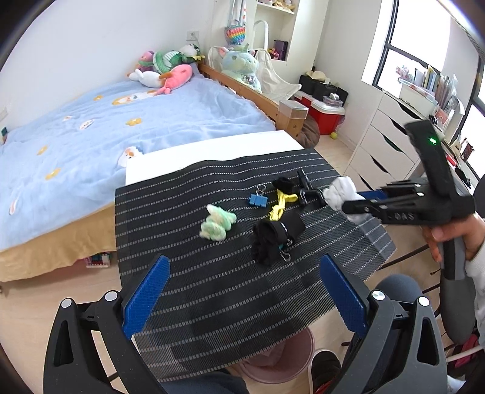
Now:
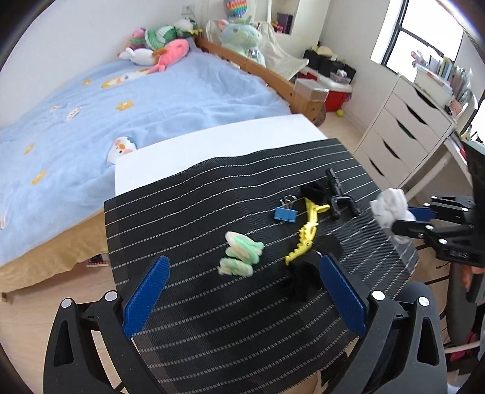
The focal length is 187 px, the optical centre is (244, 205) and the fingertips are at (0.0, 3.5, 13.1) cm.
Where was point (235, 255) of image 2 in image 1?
[212, 219]
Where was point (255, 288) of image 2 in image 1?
[228, 251]
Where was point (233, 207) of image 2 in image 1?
[216, 194]
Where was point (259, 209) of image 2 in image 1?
[237, 196]
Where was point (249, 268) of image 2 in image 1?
[222, 230]
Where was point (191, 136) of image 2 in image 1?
[189, 145]
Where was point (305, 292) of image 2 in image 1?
[267, 250]
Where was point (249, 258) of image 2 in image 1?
[223, 222]
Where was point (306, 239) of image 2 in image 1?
[273, 217]
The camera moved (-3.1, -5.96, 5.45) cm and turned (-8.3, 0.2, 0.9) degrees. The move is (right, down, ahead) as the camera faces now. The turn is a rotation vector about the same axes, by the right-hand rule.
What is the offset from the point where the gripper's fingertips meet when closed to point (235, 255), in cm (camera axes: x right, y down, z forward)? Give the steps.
Same point in image 1: (212, 219)
Lens distortion: small
Corrected for the turn = (212, 219) rotated by (8.3, -0.2, -0.9) degrees = (211, 192)
Parallax in y = 192 - 255 = -63 px
Pixels from centre = 192 - 205 = -13 px
Depth = (focal length × move down - pixels from centre × move ahead) / parallax = (187 × (-5.96) - (-13) × 5.45) / (-63) = (-1114.52 - (-70.85)) / (-63) = -1043.67 / (-63) = 16.6 cm
Right of the camera ≈ -0.8 cm
Down from the camera ≈ 4.6 cm
Offset = (right, down, depth) - fingertips = (-0.8, 4.6, 16.6) - (0.0, 3.5, 13.1) = (-0.8, 1.1, 3.5) cm
Would closing now pinch that exact spot? no
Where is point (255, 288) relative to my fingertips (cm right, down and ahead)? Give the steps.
Same point in image 1: (228, 251)
Lens distortion: small
Corrected for the turn = (228, 251) rotated by (8.3, -0.2, -0.9) degrees = (228, 223)
Parallax in y = 223 - 288 = -65 px
Pixels from centre = 223 - 205 = 18 px
Depth = (focal length × move down - pixels from centre × move ahead) / parallax = (187 × (-5.96) - 18 × 5.45) / (-65) = (-1114.52 - 98.1) / (-65) = -1212.62 / (-65) = 18.7 cm
Right of the camera ≈ 1.1 cm
Down from the camera ≈ 8.8 cm
Offset = (right, down, depth) - fingertips = (1.1, 8.8, 18.7) - (0.0, 3.5, 13.1) = (1.1, 5.3, 5.6) cm
Would closing now pinch that exact spot? no
